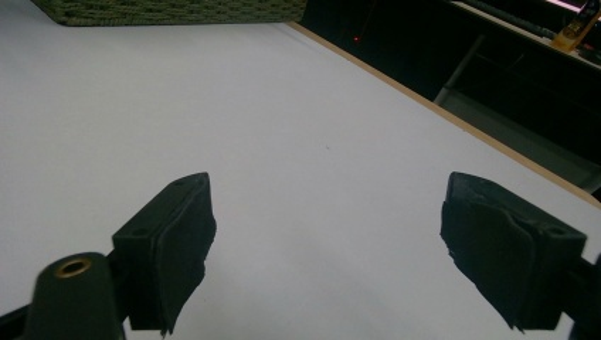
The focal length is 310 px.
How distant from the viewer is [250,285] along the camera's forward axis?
0.518ft

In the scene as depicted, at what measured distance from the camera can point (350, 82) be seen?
41.3 cm

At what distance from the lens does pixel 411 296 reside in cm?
18.5

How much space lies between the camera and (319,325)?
6.07 inches

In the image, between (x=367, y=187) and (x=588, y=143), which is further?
(x=588, y=143)

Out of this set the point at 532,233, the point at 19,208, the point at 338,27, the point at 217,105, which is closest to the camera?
the point at 532,233

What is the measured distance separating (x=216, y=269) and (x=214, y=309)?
20 mm

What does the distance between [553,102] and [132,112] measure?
1709 mm

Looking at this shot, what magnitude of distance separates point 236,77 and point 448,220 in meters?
0.278

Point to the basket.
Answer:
[170, 12]

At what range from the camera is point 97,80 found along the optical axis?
0.802 ft

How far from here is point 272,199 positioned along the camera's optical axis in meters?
0.208

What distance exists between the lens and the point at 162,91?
0.853 ft

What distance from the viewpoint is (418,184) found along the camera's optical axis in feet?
0.913

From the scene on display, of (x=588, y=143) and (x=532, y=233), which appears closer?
(x=532, y=233)

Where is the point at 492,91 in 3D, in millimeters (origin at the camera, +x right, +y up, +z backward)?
(933, 380, -1483)

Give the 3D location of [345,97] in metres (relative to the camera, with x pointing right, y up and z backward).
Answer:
(0.054, 0.088, -0.372)

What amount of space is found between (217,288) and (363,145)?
7.80 inches
